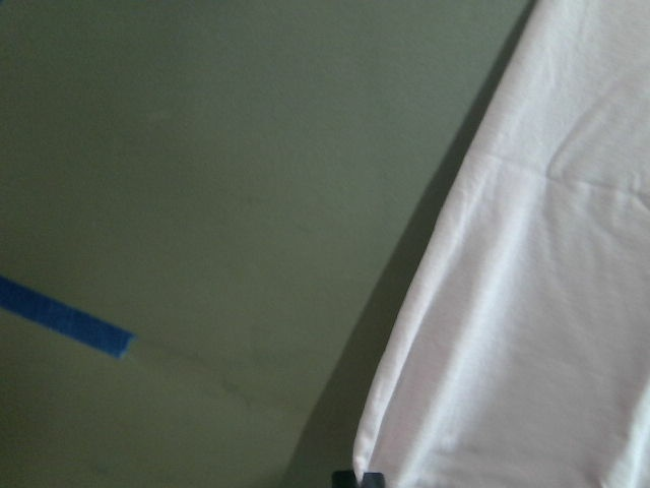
- Please determine how far apart the spot at pixel (483, 62) and the spot at pixel (510, 177) are. In millimeters, please.
- 43 millimetres
- Roughly how far is the spot at pixel (375, 169) from the spot at pixel (213, 160) in the actual scene? In millimeters, please.
- 57 millimetres
- what is distance of the spot at pixel (82, 251) to the camera
In millimeters, please.
- 163 millimetres
- I'd like the distance from the camera to the spot at pixel (483, 62). In millimeters, please.
- 173 millimetres
- The spot at pixel (510, 177) is how far from the camera? In millimeters, please.
- 174 millimetres
- Camera-to-spot at pixel (375, 169) range? In millimeters, please.
- 171 millimetres
